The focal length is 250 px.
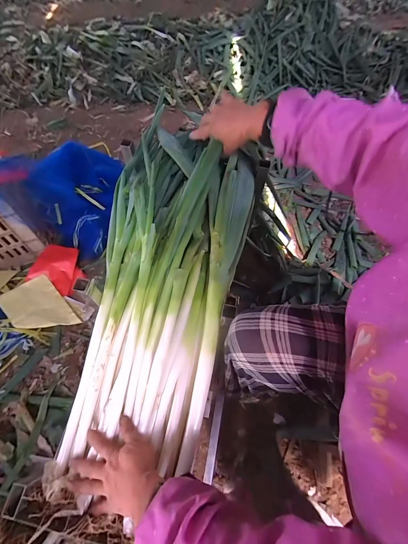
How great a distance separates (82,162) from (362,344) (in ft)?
3.706

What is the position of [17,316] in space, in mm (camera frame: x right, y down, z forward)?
(-599, 143, 795)

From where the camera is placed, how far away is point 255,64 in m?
1.709

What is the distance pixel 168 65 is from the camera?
1.741 meters

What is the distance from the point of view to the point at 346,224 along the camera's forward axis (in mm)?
1091

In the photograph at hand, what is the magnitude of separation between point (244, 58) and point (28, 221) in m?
1.783

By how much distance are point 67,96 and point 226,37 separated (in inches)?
46.41

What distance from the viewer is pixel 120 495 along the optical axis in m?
0.363

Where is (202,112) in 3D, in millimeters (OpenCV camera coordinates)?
(-9, -1069, 1660)

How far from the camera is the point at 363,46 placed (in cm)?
182.3

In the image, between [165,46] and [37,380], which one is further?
[165,46]

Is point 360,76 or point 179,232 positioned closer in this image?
point 179,232

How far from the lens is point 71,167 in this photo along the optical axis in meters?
0.963

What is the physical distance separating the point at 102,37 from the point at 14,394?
92.44 inches

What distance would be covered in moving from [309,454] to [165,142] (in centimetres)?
89.4

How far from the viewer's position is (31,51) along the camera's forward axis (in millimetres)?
1800

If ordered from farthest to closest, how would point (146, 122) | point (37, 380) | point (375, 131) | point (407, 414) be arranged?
point (146, 122) → point (37, 380) → point (375, 131) → point (407, 414)

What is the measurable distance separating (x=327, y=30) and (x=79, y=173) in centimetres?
206.7

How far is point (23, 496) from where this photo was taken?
39.2cm

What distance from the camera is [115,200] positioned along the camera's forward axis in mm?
560

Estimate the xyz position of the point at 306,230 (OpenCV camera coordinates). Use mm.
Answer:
(451, -185, 1093)

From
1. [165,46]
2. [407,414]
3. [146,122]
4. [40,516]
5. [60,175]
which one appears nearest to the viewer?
[407,414]

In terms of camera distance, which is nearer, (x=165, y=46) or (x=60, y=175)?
(x=60, y=175)
